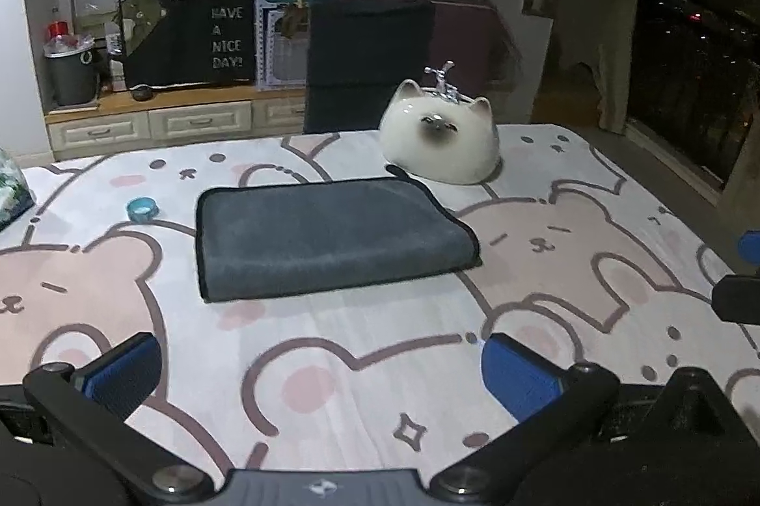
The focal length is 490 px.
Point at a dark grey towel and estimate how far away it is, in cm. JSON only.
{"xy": [284, 238], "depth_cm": 53.8}
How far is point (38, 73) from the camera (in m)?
1.876
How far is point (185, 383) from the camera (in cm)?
39.2
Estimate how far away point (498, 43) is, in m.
2.320
